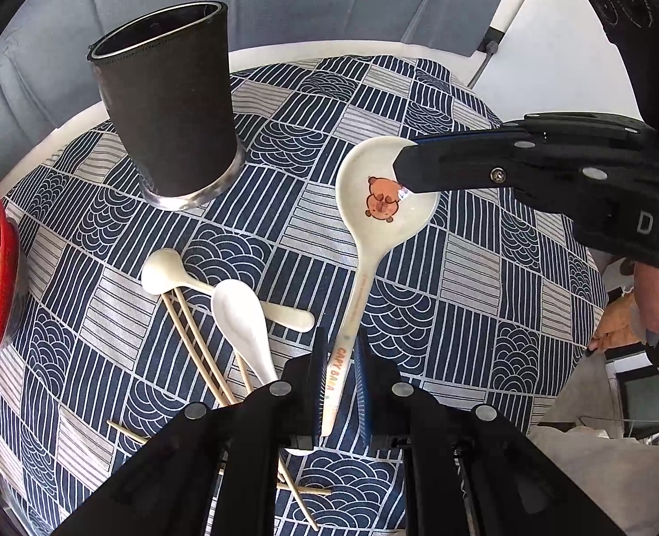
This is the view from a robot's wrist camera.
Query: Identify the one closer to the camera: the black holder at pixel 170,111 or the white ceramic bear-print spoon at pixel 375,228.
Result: the white ceramic bear-print spoon
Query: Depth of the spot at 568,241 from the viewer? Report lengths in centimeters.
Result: 30 centimeters
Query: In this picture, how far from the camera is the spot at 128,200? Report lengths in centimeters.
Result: 22 centimeters
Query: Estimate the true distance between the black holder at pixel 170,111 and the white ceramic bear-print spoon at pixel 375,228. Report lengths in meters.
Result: 0.16 meters
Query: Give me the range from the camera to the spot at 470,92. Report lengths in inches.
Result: 16 inches
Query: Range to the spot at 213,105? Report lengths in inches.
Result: 6 inches
